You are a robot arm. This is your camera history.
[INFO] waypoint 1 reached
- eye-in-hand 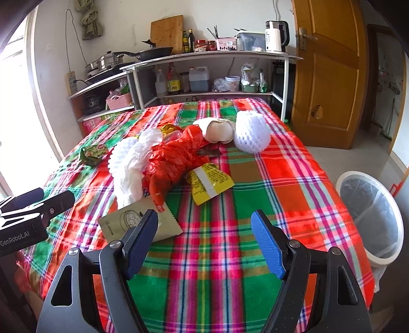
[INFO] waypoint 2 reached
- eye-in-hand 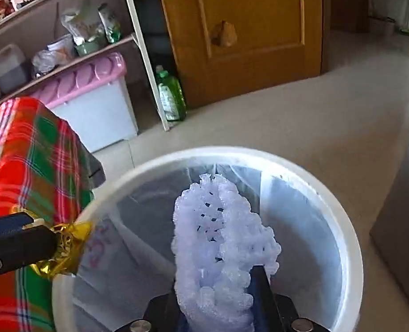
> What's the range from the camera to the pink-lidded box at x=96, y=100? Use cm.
99.7 centimeters
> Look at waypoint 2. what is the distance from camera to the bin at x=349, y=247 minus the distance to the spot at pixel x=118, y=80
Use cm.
-81.3 centimeters
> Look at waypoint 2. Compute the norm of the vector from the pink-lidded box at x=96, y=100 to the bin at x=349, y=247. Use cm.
103.3 centimeters
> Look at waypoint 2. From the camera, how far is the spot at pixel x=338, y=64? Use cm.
151.6 centimeters
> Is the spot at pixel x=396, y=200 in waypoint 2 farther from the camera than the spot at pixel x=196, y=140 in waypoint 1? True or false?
true
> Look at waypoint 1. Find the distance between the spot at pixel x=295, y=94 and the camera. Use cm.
91.5 centimeters
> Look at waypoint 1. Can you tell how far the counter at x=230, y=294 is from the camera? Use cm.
10.0 centimeters
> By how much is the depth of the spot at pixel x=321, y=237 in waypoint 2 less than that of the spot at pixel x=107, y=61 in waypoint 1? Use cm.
65.7 centimeters
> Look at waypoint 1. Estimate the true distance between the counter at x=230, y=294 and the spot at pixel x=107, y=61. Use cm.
149.6 centimeters
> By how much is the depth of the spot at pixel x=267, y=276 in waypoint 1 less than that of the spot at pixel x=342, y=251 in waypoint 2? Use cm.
6.3 centimeters
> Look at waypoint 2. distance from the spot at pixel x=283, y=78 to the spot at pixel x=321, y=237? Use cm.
126.5 centimeters
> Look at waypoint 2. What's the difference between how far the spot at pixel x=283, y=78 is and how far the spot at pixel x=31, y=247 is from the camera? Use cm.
120.3 centimeters
